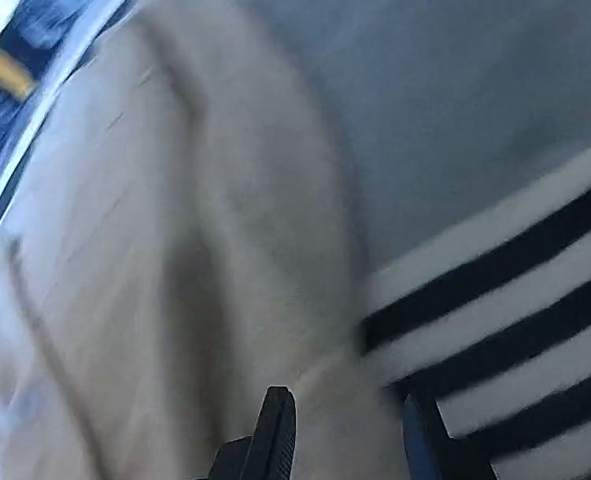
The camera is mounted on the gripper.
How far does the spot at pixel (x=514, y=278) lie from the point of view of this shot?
11.0 cm
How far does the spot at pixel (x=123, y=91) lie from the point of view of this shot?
33.1 cm
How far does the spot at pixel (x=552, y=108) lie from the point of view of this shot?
11.5 cm
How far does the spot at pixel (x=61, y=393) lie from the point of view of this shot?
26.8 cm
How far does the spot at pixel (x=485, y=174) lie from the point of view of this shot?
12.4 cm
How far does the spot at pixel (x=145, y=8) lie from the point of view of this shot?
33.9 cm
